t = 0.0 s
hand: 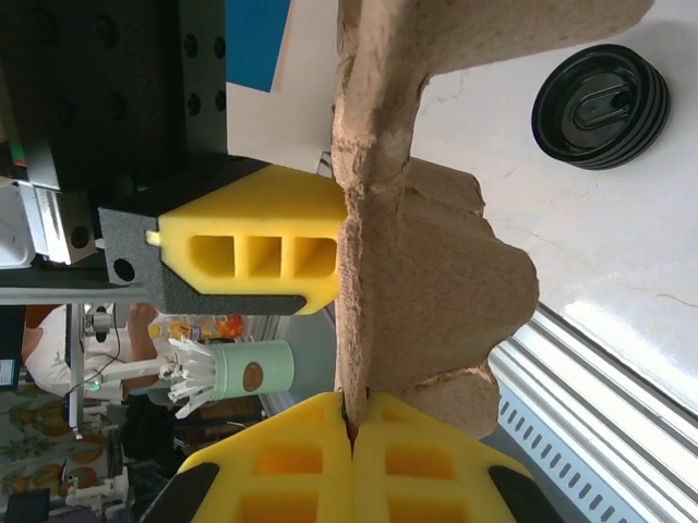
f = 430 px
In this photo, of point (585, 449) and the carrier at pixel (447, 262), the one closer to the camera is the carrier at pixel (447, 262).
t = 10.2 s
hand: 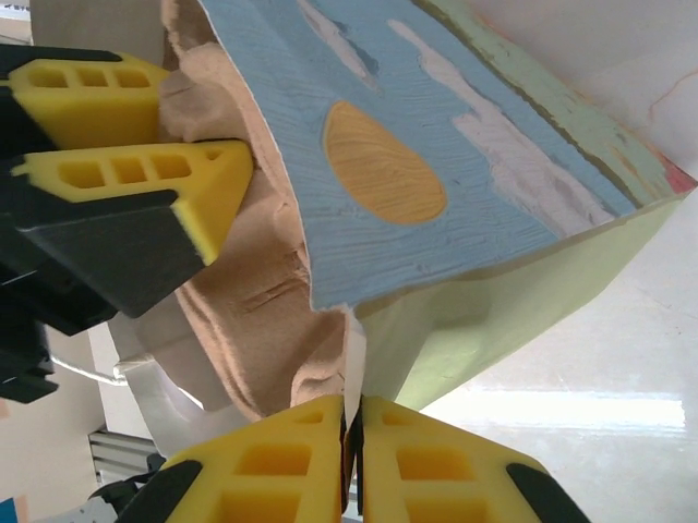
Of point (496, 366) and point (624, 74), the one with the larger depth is point (496, 366).
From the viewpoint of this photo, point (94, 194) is 0.11 m away.
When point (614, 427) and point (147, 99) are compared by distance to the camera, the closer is point (147, 99).
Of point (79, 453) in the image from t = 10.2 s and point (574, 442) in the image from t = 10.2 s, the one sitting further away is point (79, 453) in the image from t = 10.2 s.
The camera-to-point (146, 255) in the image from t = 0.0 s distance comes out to 0.10 m.
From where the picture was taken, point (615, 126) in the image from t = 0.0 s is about 0.33 m away.
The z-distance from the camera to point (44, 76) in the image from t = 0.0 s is 0.08 m.
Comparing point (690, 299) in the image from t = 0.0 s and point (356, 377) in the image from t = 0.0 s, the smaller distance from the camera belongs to point (356, 377) in the image from t = 0.0 s.
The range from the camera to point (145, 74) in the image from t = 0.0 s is 0.11 m.
